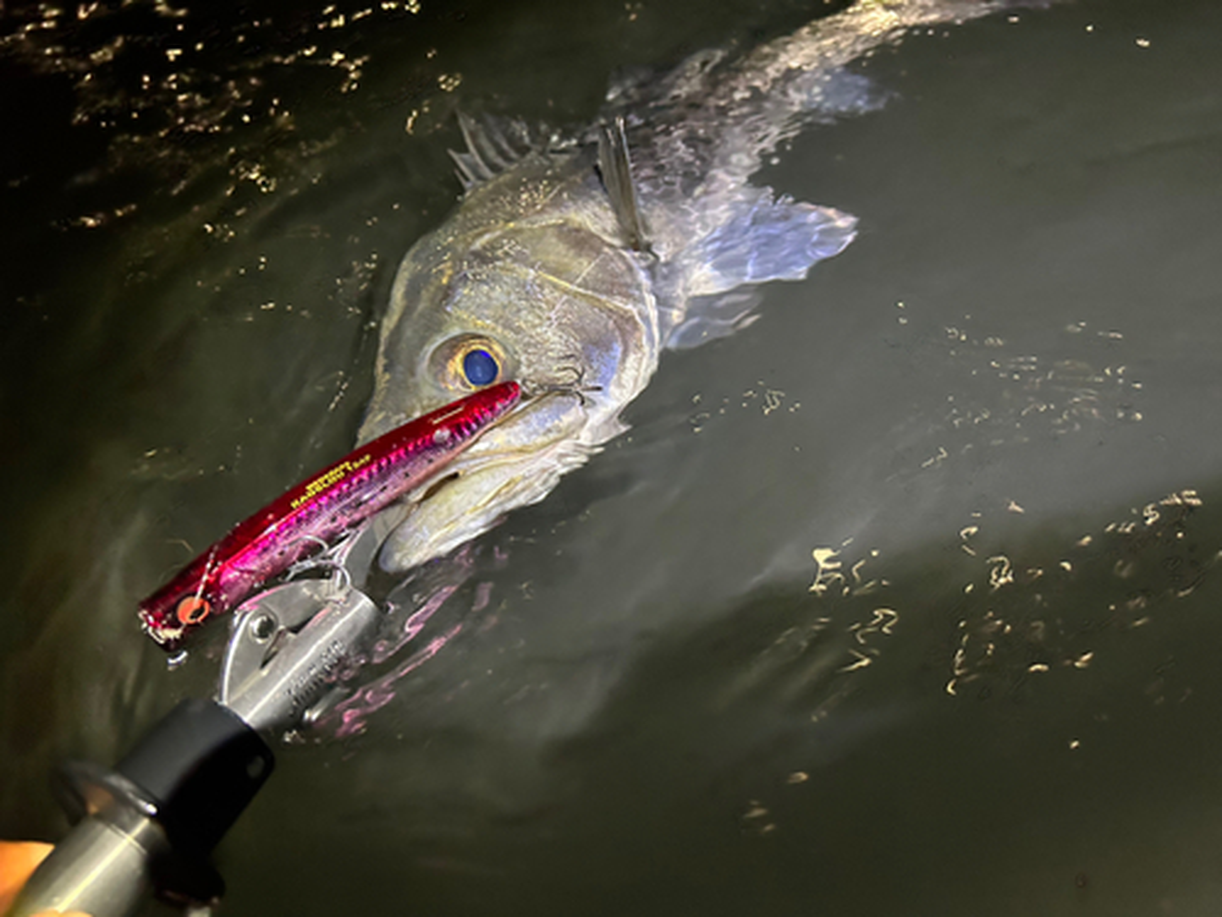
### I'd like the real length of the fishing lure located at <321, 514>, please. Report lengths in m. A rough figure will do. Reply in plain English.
The span of the fishing lure located at <321, 514> along its longest direction is 0.12 m.

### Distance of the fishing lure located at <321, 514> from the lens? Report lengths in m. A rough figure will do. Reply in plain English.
The fishing lure located at <321, 514> appears at a camera distance of 0.26 m.

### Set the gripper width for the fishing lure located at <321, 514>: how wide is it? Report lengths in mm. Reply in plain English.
In reality, the fishing lure located at <321, 514> is 16 mm wide.

